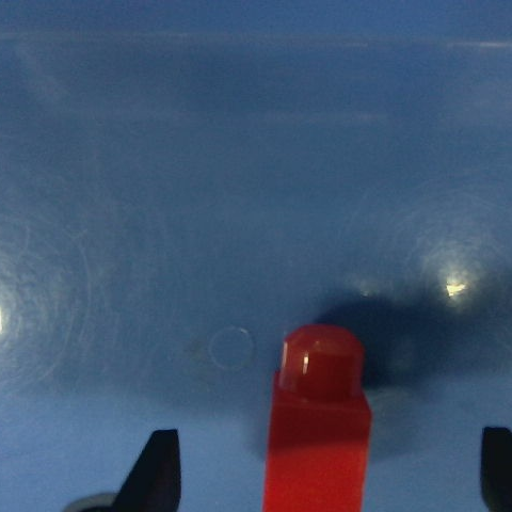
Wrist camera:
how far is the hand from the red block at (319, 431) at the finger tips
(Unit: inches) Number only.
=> 0.4
